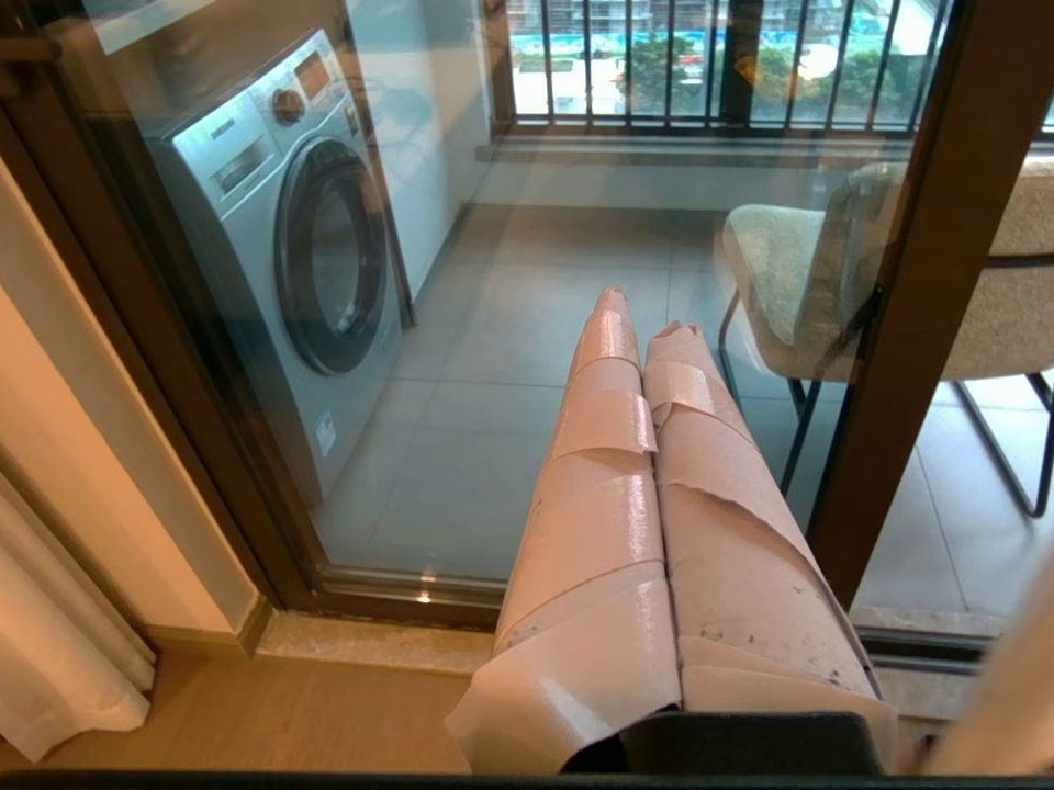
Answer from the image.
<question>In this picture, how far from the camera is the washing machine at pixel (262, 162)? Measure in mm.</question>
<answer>About 771 mm.</answer>
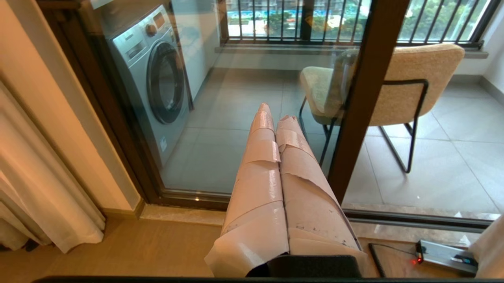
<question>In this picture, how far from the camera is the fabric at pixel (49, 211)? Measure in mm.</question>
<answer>About 1061 mm.</answer>
